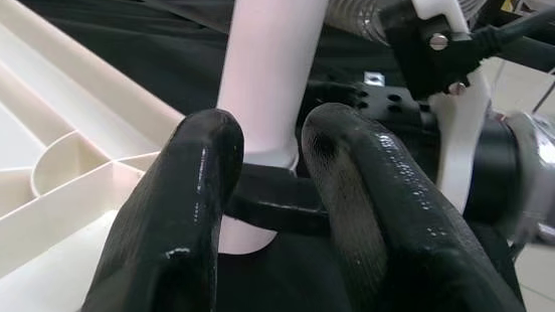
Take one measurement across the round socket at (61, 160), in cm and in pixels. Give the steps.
Physical size ≈ 3.1 cm
Endpoints: (32, 176), (91, 146)
Apparent size = √((91 − 32)² + (176 − 146)²) = 66 px
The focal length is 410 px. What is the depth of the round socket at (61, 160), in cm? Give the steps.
Depth = focal length × physical size ÷ apparent size = 410 × 3.1 ÷ 66 = 19.3 cm
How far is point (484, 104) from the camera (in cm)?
14.8
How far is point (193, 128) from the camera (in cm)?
8.5
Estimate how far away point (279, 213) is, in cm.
16.4
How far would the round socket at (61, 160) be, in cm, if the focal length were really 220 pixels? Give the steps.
Depth = focal length × physical size ÷ apparent size = 220 × 3.1 ÷ 66 = 10.3 cm
